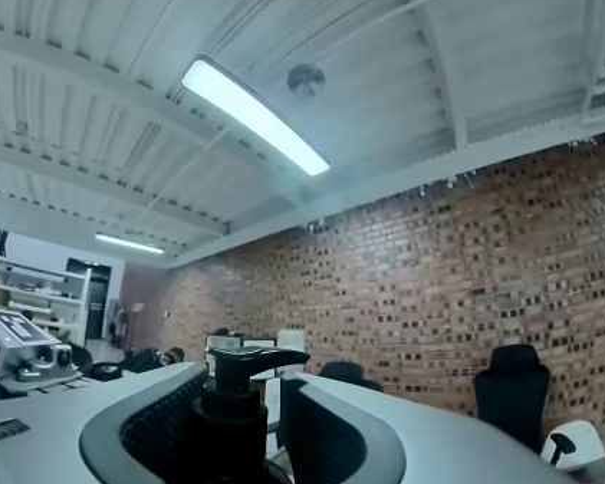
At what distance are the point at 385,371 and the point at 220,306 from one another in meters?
3.24

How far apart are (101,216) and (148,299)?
350.9 centimetres

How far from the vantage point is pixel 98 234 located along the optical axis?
342.4 cm

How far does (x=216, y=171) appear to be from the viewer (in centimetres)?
307.6

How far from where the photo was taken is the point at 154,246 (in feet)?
15.55

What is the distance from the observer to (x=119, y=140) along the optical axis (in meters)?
2.09

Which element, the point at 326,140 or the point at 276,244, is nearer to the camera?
the point at 326,140

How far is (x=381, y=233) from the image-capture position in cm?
270.9

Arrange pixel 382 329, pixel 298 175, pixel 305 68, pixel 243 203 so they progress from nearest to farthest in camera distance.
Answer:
pixel 305 68 → pixel 382 329 → pixel 298 175 → pixel 243 203

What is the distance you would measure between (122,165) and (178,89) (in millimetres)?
1736

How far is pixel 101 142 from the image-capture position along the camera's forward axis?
79.47 inches

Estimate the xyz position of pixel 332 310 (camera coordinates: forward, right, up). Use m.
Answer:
(2.755, 0.407, -0.866)

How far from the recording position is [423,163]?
8.692 feet

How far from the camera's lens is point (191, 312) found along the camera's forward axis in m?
4.69

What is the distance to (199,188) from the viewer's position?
11.317 feet

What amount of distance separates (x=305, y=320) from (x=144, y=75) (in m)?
3.51

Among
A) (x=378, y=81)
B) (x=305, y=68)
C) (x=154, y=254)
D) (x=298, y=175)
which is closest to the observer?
(x=305, y=68)

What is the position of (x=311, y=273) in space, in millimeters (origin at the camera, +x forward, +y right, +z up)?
(3116, 130, -446)

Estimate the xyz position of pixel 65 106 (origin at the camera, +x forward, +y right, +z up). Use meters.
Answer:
(1.347, -2.634, 1.764)

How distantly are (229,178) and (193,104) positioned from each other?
56.35 inches

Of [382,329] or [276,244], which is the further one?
[276,244]

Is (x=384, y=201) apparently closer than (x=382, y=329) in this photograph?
No

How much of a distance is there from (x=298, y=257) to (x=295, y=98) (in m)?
2.14
